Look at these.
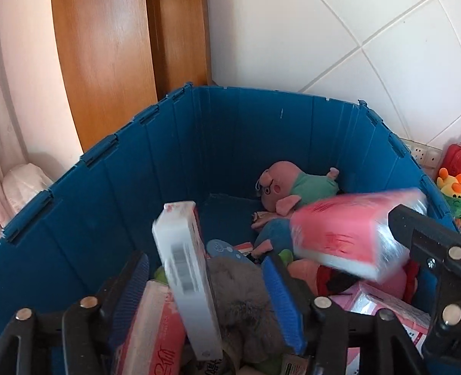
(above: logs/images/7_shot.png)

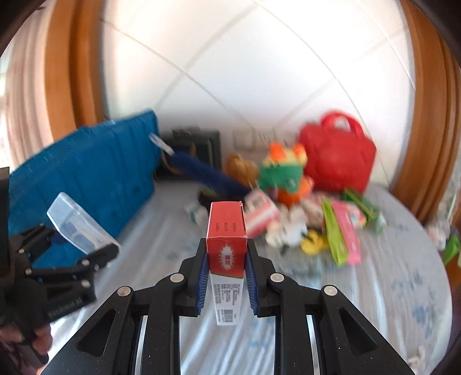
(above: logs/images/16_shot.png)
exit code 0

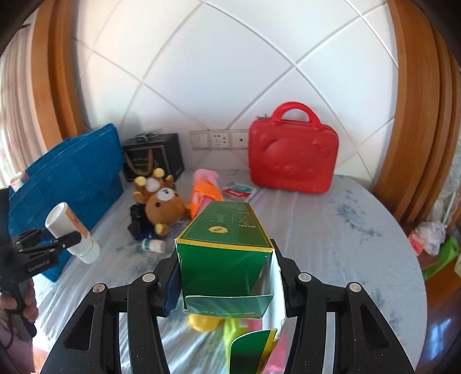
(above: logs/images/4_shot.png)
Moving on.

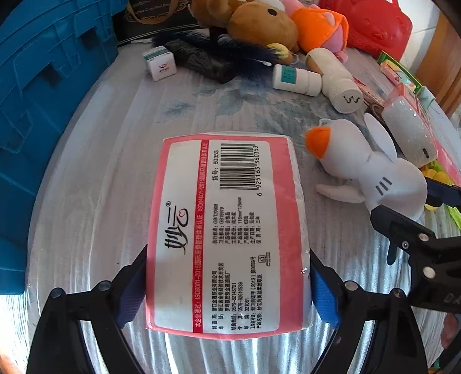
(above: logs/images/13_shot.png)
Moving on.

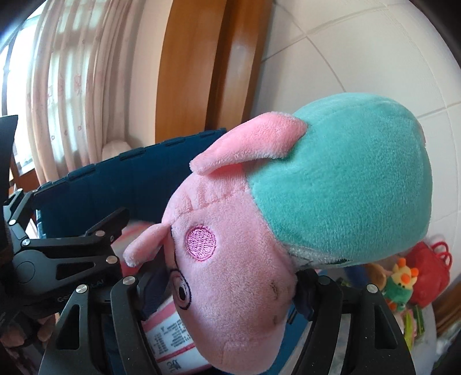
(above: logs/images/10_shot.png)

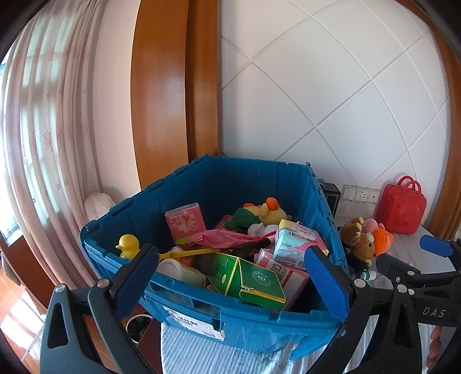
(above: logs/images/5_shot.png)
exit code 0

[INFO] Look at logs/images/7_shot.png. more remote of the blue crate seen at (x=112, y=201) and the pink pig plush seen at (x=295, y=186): the pink pig plush
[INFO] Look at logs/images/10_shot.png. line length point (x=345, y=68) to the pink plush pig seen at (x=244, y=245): 25.3 inches
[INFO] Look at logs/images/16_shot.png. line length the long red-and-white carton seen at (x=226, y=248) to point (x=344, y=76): 30.3 inches
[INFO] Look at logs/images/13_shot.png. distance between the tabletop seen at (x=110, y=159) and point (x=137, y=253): 3.9 inches
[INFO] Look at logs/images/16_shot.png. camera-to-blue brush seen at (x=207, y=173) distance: 19.5 inches
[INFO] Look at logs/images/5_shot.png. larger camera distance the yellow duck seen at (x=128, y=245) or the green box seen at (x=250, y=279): the yellow duck
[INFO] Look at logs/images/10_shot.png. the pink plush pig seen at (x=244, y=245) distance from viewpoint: 3.0 inches
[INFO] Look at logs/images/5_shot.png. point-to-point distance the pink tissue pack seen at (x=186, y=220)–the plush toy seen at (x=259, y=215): 8.9 inches
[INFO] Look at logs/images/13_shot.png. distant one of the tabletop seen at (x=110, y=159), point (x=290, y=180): the tabletop seen at (x=110, y=159)
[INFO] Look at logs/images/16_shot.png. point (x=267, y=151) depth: 27.7 inches
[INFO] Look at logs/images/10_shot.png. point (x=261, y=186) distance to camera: 3.2 inches
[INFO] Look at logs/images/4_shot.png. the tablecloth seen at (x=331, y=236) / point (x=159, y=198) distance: 19.4 inches
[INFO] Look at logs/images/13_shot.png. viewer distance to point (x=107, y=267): 4.5 inches
